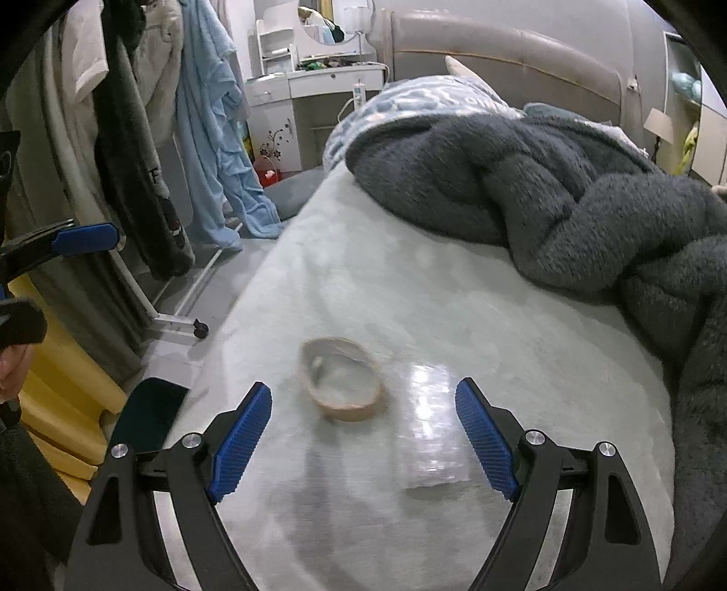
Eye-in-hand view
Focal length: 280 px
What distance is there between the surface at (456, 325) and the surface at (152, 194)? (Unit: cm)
60.6

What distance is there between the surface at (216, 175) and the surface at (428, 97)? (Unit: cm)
78.8

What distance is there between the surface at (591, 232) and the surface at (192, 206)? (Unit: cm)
117.2

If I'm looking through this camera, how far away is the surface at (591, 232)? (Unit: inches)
6.5

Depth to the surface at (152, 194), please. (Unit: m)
0.423

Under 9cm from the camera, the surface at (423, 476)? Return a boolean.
False

